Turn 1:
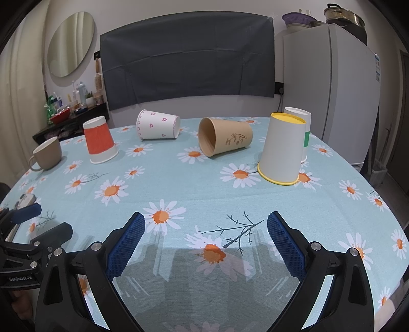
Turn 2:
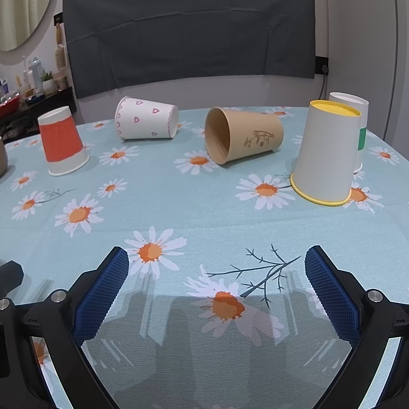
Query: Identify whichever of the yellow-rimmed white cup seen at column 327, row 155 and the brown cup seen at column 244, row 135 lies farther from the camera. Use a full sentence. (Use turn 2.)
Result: Of the yellow-rimmed white cup seen at column 327, row 155 and the brown cup seen at column 244, row 135, the camera is farther from the brown cup.
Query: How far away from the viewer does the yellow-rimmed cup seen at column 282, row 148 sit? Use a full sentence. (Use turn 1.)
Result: Measured from the camera, the yellow-rimmed cup seen at column 282, row 148 is 190 mm away.
